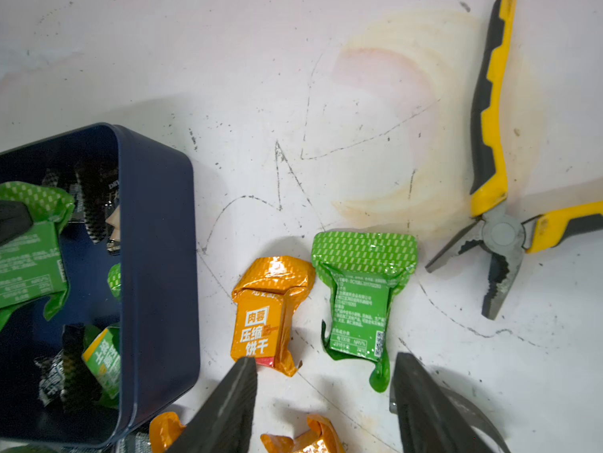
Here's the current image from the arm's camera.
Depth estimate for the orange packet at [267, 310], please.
Roughly 0.181 meters from the viewpoint.
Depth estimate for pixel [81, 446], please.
Roughly 0.169 meters from the viewpoint.
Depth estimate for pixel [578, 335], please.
Roughly 0.136 meters from the viewpoint.
